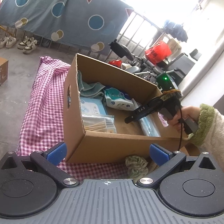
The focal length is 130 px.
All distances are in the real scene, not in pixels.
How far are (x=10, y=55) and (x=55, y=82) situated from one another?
1.204 m

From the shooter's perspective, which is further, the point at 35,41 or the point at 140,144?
the point at 35,41

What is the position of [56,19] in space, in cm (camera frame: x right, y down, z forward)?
(-65.6, -111.6, 115.6)

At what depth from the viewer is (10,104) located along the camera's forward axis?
68.2 centimetres

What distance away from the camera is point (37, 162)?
2.85 inches

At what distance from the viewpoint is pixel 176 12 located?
1.437 metres

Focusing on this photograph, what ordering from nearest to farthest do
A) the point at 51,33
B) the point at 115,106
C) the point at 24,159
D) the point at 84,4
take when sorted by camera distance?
the point at 24,159 → the point at 115,106 → the point at 84,4 → the point at 51,33

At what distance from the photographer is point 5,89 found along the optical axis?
725 mm

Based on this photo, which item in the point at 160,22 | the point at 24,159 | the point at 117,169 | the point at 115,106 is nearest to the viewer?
the point at 24,159

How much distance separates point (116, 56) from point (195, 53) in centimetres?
117.1

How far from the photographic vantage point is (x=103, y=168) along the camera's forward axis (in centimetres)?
27.4

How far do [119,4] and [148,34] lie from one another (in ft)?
2.058

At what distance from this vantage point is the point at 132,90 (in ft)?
1.653

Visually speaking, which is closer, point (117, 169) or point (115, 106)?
point (117, 169)

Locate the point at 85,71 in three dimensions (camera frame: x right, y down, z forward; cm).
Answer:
(-8.2, -13.0, 39.0)

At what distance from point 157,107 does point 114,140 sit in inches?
7.80

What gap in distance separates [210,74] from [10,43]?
6.974 ft

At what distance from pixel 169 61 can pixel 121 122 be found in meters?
1.657

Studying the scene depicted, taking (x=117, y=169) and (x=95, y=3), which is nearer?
(x=117, y=169)

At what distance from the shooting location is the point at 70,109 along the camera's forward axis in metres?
0.253

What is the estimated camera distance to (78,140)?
0.185 meters

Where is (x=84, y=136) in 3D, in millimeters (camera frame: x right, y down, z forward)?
(-37, 34, 173)

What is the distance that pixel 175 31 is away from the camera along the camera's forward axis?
1.215m
